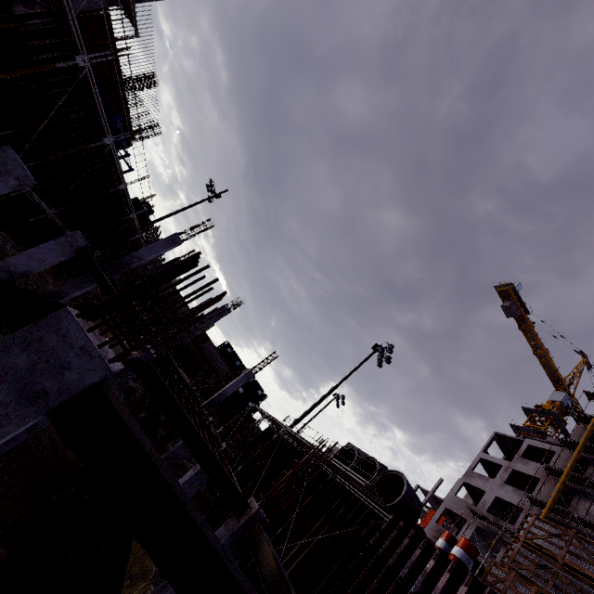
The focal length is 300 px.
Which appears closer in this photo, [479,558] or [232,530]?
[232,530]

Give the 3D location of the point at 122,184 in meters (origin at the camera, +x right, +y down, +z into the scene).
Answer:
(-9.75, -6.32, 16.64)

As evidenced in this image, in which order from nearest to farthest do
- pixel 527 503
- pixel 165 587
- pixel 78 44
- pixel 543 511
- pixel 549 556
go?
pixel 165 587
pixel 549 556
pixel 78 44
pixel 543 511
pixel 527 503

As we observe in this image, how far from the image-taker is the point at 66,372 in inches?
86.8

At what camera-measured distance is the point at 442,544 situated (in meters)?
9.34

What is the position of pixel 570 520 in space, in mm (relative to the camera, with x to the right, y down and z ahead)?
(24791, 20245, 26938)

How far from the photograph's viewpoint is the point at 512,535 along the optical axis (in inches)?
1106

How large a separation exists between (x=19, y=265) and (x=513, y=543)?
58.0 feet

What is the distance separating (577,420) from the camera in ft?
113

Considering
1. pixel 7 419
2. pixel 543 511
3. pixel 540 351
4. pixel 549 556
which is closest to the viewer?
pixel 7 419

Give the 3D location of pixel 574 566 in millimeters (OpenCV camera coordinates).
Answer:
(6753, 6550, 7215)

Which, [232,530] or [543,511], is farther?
[543,511]

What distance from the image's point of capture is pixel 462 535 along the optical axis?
102 feet

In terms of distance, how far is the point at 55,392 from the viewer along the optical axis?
7.09 feet

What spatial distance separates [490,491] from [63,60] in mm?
48824

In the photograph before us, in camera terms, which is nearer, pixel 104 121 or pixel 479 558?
pixel 104 121

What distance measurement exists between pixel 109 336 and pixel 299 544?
13.7 m

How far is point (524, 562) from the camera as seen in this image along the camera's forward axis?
7832 mm

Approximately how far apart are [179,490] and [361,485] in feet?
34.2

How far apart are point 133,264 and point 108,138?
6.08 m

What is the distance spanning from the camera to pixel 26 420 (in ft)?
6.82

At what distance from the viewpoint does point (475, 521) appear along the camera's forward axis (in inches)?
1251

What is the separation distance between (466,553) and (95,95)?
19331mm
